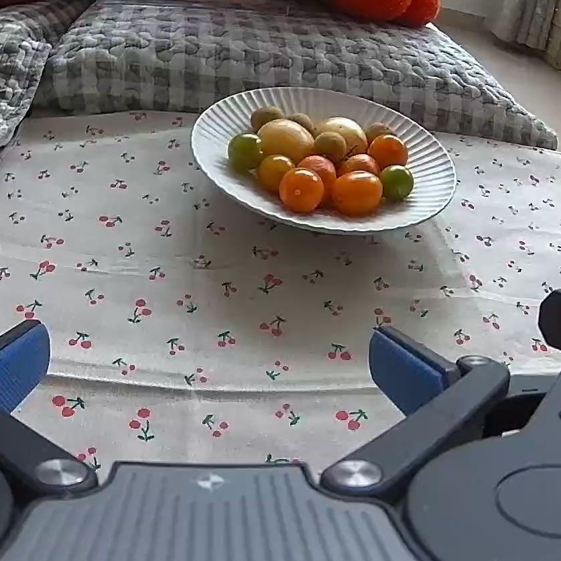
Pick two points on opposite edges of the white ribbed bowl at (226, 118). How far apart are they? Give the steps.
Actual span ≈ 20.7 cm
Edge pixels: (192, 132), (454, 190)
Apparent span = √((454 − 192)² + (190 − 132)²) = 268 px
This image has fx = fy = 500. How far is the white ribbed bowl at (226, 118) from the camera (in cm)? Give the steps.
Distance = focal length × actual span ÷ apparent span = 500 × 20.7 ÷ 268 = 38.6 cm
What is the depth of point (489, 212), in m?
0.400
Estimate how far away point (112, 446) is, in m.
0.230
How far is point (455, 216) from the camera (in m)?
0.388
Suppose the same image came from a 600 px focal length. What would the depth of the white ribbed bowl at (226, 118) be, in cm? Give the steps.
Distance = focal length × actual span ÷ apparent span = 600 × 20.7 ÷ 268 = 46.3 cm
